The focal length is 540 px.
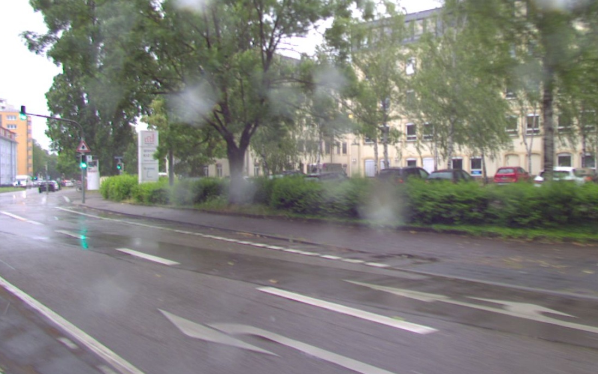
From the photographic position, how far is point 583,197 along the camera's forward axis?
11864 mm

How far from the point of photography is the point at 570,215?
1243 centimetres

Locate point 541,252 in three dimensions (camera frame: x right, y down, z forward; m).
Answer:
(5.26, 1.38, 11.48)

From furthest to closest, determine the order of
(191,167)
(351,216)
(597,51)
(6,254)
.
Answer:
(191,167)
(351,216)
(597,51)
(6,254)

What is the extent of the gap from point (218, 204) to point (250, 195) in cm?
155

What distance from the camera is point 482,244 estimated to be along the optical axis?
13.0 meters

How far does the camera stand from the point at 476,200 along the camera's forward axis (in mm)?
13965

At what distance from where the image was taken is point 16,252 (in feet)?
41.7

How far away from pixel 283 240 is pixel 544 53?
882 cm

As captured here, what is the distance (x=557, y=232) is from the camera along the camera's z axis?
12.4 m

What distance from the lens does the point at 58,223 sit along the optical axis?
2167 cm

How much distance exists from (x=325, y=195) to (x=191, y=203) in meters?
9.33

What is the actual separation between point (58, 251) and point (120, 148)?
63.0m

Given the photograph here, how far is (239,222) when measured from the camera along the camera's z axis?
20158mm

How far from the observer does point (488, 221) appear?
14.0 meters

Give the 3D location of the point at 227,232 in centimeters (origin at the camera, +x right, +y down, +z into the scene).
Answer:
(-229, 143, 1794)

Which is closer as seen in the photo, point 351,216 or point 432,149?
point 351,216

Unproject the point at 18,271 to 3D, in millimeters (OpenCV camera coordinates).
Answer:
(-4815, 1412, 9779)

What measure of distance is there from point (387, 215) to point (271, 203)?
17.6 ft

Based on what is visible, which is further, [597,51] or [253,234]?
[253,234]

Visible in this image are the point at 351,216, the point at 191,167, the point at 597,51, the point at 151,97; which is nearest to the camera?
the point at 597,51

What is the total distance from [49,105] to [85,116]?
5.69m

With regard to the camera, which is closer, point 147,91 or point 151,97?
point 147,91
